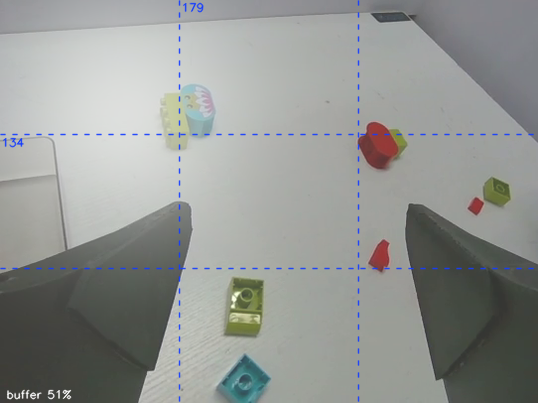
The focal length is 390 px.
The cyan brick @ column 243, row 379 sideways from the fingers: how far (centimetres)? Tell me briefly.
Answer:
From here, 5.2 cm to the left.
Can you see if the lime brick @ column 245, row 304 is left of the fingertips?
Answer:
yes
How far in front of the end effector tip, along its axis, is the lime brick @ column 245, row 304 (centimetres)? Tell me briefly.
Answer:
Close to 5.1 cm.
